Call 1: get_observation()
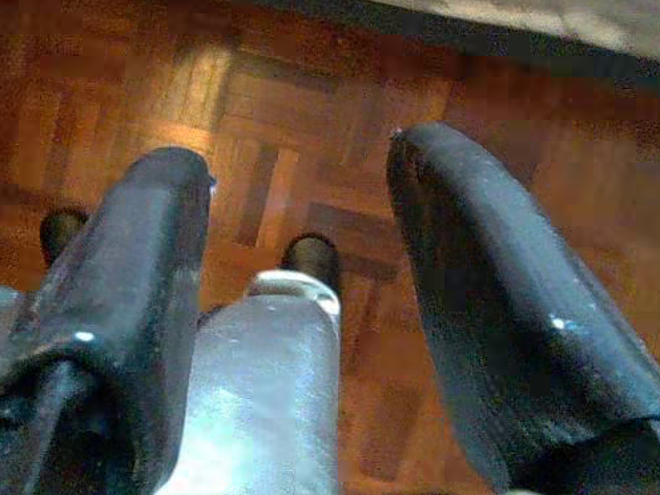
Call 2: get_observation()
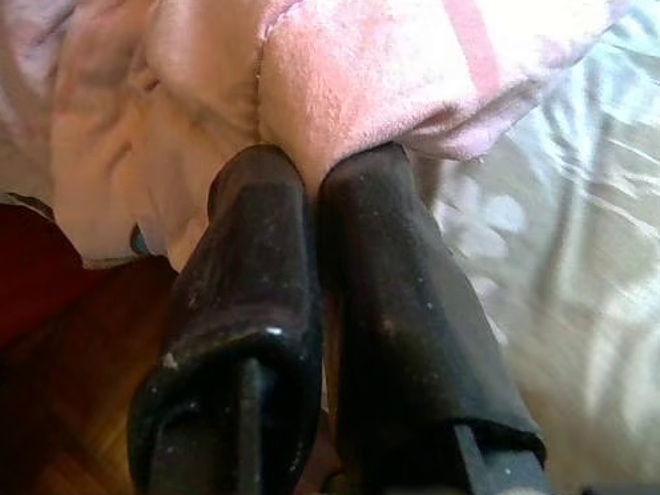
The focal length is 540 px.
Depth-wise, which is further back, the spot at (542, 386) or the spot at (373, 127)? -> My answer is the spot at (542, 386).
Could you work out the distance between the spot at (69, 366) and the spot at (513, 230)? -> Roughly 72.4 cm.
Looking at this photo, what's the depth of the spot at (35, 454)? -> The camera is 77.4 cm from the spot at (35, 454).
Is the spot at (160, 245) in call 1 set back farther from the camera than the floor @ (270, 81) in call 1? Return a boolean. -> false
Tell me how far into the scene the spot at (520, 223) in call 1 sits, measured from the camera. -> Close to 6.5 cm.
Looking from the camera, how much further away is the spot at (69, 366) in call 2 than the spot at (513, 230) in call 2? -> 49.0 cm farther.
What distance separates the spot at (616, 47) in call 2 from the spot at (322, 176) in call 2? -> About 33.3 cm apart.
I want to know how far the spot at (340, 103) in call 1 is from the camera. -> Depth: 62.9 cm.
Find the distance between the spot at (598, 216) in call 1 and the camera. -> 65.0 cm or so.
